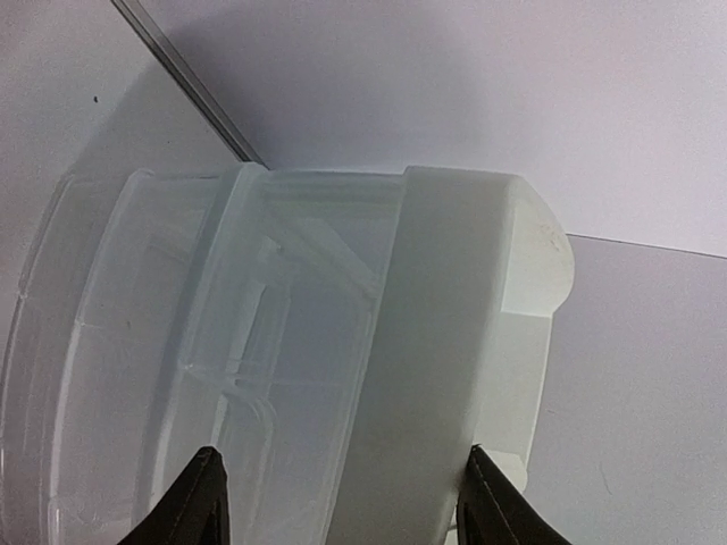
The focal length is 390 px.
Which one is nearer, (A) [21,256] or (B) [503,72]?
(A) [21,256]

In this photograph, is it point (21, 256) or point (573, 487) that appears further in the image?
point (573, 487)

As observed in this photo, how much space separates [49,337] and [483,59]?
32.1 cm

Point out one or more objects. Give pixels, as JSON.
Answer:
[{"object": "white drawer organizer", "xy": [341, 341]}]

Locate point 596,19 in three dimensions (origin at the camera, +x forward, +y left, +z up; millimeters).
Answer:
(164, -141, 148)

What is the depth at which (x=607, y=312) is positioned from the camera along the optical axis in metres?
0.33

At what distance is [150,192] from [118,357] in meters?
0.12

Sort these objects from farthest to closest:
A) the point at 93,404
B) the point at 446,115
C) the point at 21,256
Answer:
the point at 446,115, the point at 93,404, the point at 21,256

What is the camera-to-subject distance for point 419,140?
31.3 centimetres

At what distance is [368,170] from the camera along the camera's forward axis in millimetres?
369

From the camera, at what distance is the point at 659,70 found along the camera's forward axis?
175 mm

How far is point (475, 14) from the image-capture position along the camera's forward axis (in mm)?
186

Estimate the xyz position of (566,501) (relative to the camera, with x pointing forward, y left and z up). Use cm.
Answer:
(27.8, -19.2, -20.8)

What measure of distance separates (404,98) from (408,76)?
0.02 m

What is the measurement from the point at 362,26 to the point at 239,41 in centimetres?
9.0

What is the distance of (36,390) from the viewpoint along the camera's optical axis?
17.1 centimetres

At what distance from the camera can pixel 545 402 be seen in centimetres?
32.1

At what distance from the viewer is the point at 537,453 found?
305 mm
